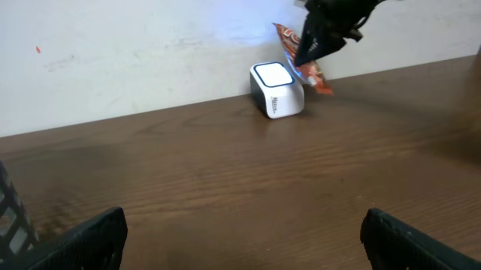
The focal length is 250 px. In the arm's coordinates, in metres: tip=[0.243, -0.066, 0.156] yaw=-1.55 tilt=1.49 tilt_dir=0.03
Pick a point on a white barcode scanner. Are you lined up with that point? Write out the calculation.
White barcode scanner: at (276, 89)
Going straight down, the gripper lands: below the image
Offset right in the image ~ 0.062 m
Offset up in the image ~ 0.409 m
Image right, in the arm's axes = (cos(yaw), sin(yaw)) = (cos(-1.55), sin(-1.55)) = (0.021, -1.000)
Image up, in the arm's axes = (-sin(yaw), cos(yaw)) = (1.000, 0.021)
Move = offset right * image right + offset up * image up = 0.062 * (0.021, -1.000) + 0.409 * (1.000, 0.021) = (0.410, -0.053) m
New position = tip + move = (0.243, -0.066) + (0.410, -0.053) = (0.653, -0.119) m
Length of the move = sqrt(0.410**2 + (-0.053)**2) = 0.413 m
Lined up (within 0.02 m)? 0.413 >= 0.02, so no
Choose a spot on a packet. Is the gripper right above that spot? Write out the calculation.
Packet: at (308, 71)
Going straight down, the gripper lands: below the image
Offset right in the image ~ 0.116 m
Offset up in the image ~ 0.379 m
Image right, in the arm's axes = (cos(yaw), sin(yaw)) = (cos(-1.55), sin(-1.55)) = (0.021, -1.000)
Image up, in the arm's axes = (-sin(yaw), cos(yaw)) = (1.000, 0.021)
Move = offset right * image right + offset up * image up = 0.116 * (0.021, -1.000) + 0.379 * (1.000, 0.021) = (0.381, -0.108) m
New position = tip + move = (0.243, -0.066) + (0.381, -0.108) = (0.624, -0.174) m
Length of the move = sqrt(0.381**2 + (-0.108)**2) = 0.396 m
Lined up (within 0.02 m)? 0.396 >= 0.02, so no
